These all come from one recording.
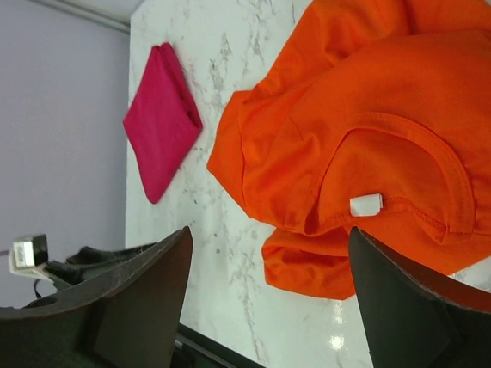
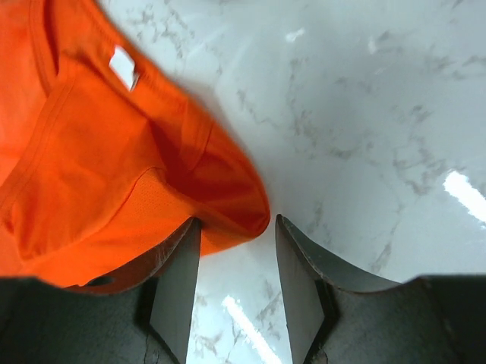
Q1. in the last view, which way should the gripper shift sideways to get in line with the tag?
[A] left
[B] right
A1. [A]

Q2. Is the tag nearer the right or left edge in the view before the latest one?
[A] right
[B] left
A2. [A]

